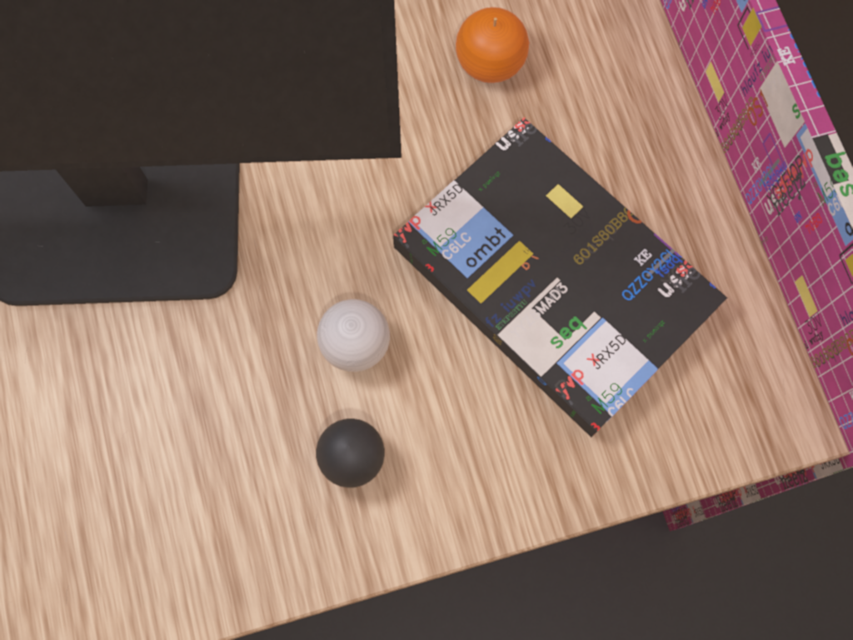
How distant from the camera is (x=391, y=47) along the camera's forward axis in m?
0.637

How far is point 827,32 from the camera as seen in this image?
1698 mm

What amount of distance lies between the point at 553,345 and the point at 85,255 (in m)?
0.423

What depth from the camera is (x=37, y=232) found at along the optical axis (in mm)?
872

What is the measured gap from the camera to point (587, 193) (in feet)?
2.835

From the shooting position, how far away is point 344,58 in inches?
25.48

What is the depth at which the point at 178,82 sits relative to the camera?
2.188 ft

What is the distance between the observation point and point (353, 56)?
2.115 feet

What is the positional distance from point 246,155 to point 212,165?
0.130 metres

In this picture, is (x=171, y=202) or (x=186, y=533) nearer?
(x=186, y=533)

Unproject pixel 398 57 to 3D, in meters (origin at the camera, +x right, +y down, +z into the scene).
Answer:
(-0.027, -0.255, 0.938)

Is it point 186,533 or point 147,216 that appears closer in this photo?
point 186,533

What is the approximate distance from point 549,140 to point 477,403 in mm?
249

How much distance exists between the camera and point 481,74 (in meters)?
0.894

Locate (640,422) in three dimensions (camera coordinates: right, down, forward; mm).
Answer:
(184, 88, 832)

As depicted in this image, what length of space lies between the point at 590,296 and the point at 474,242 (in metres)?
0.111

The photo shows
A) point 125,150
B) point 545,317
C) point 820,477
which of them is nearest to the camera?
point 125,150
